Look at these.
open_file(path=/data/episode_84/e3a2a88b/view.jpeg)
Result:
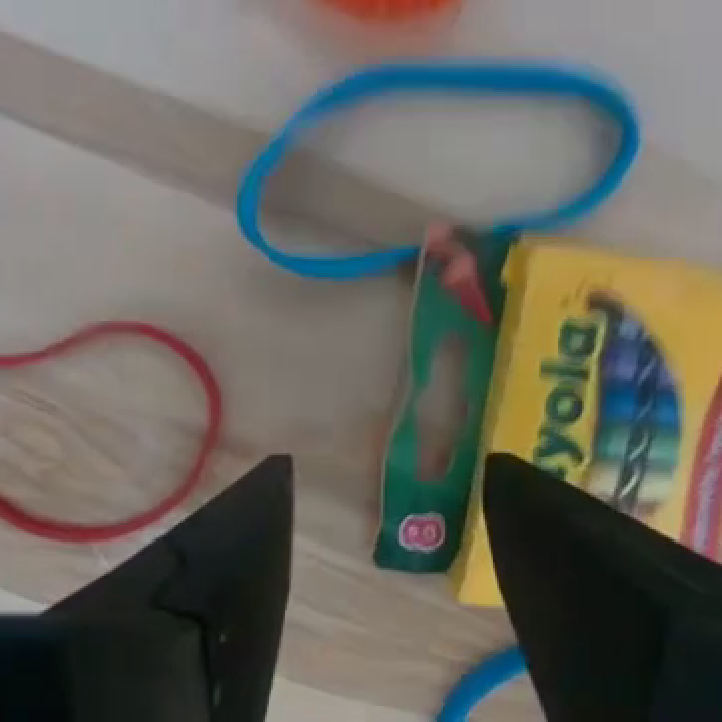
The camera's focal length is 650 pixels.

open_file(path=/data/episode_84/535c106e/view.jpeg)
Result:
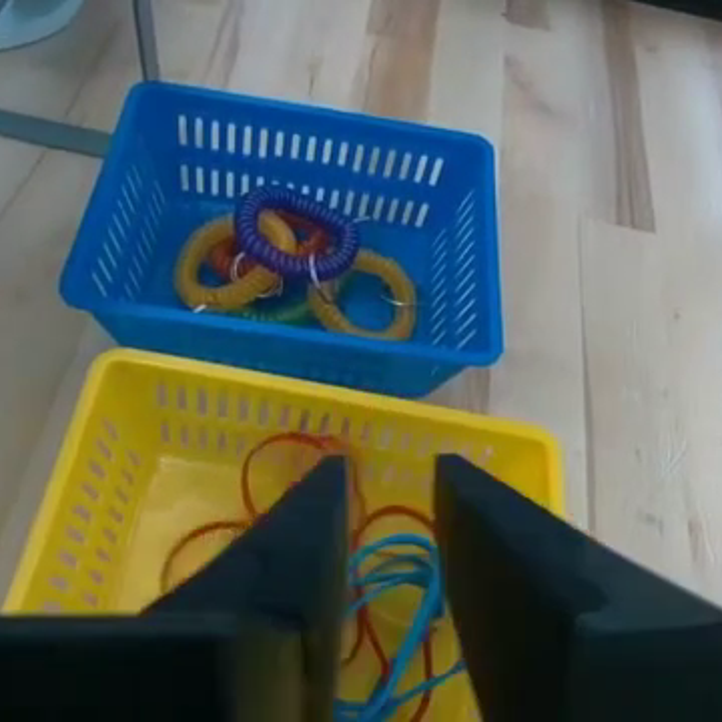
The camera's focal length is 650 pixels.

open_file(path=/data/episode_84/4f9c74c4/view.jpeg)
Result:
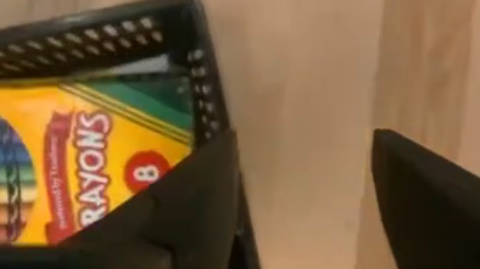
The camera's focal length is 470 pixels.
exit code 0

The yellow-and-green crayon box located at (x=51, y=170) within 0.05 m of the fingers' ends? no
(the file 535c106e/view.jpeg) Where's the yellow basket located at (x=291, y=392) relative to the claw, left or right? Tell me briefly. Left, as far as I can tell.
